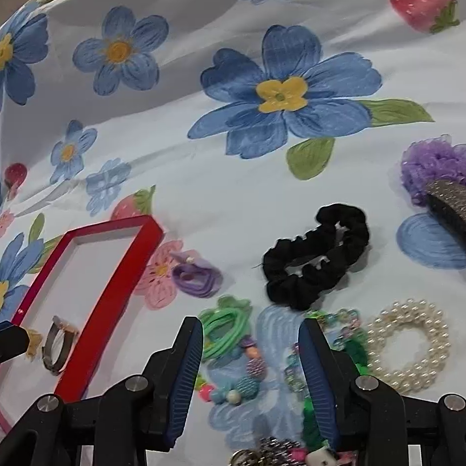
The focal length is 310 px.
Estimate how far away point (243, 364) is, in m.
0.203
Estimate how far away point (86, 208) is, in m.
0.477
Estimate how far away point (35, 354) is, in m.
0.302
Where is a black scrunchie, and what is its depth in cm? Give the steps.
Position in the image: (297, 292)
Edge pixels: (268, 295), (364, 214)
Apparent size = √((364 - 268)² + (295 - 214)²) = 126 px
Real size ≈ 9.4 cm
Depth = focal length × real size / apparent size = 310 × 9.4 / 126 = 23.1 cm
